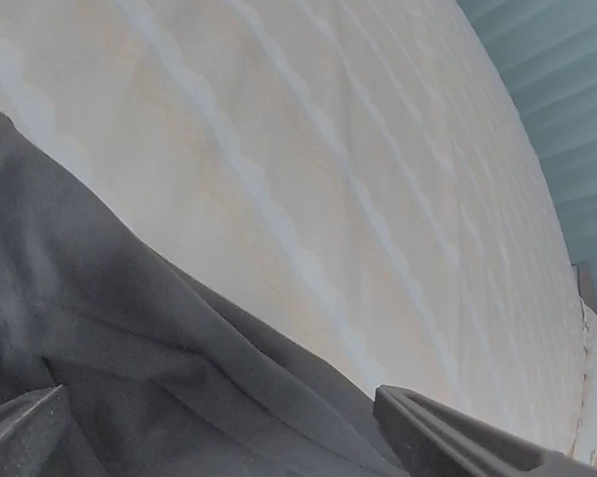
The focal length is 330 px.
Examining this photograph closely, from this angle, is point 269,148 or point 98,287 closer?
point 98,287

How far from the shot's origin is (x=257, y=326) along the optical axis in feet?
0.475

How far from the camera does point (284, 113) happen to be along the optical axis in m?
0.197

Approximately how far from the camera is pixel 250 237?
161 mm

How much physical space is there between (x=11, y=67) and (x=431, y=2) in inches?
28.55

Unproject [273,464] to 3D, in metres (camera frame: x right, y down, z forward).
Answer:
(-0.007, 0.102, 0.134)

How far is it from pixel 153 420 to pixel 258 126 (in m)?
0.153

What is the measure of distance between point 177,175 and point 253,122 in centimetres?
6.0

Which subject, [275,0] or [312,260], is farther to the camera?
[275,0]

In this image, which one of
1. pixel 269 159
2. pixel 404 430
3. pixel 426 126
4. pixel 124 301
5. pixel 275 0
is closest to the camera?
pixel 404 430

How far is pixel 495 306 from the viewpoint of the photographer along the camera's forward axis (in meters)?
0.377

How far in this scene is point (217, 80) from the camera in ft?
0.548

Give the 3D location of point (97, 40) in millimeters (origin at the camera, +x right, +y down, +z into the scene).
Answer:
(-91, -96, 125)

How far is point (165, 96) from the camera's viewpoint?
0.144 metres

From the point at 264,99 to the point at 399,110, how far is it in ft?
0.551

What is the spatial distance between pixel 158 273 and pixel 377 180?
0.183 meters

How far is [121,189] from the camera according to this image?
0.401 feet

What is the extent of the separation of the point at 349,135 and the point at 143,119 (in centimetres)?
14.8

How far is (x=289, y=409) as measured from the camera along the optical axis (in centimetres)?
14.5

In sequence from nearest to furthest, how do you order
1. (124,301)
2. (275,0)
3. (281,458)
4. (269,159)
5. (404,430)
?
(404,430) < (124,301) < (281,458) < (269,159) < (275,0)

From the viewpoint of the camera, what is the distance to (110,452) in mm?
93

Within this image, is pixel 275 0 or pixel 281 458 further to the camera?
pixel 275 0

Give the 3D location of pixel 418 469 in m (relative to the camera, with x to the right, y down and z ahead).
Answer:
(0.032, 0.056, 0.073)
